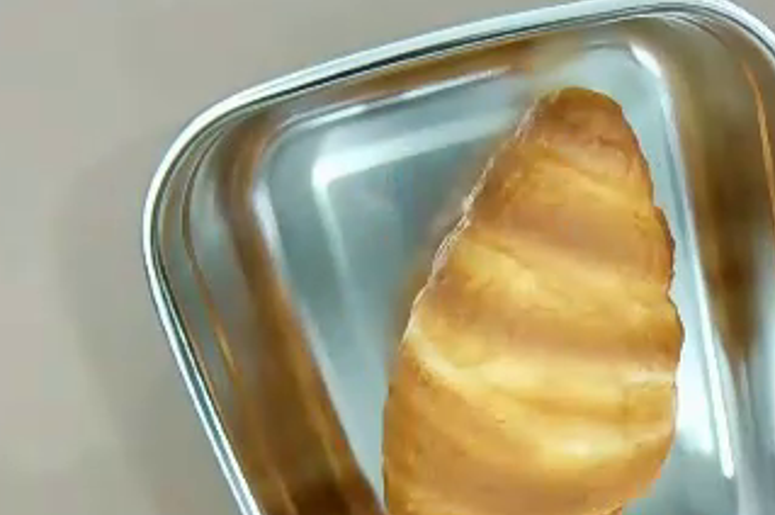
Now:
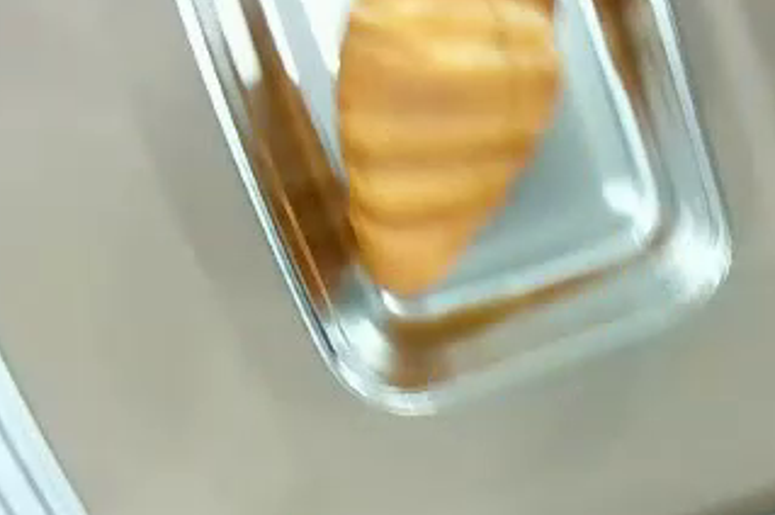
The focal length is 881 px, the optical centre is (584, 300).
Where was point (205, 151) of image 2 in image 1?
[193, 445]
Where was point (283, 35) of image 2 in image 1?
[303, 324]
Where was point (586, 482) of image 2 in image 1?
out of view
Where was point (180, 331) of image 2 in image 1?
out of view
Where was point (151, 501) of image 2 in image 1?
out of view
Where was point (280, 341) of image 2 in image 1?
out of view
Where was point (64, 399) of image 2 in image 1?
out of view
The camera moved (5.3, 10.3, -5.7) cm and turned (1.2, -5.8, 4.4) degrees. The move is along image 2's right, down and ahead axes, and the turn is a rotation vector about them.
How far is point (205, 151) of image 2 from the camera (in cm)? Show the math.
Match in image 1: (193, 445)
Lens distortion: too large to triangulate
Depth by eye ≈ 28.5 cm
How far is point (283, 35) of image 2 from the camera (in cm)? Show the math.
Match in image 1: (303, 324)
Lens distortion: too large to triangulate
Depth by eye ≈ 27.2 cm
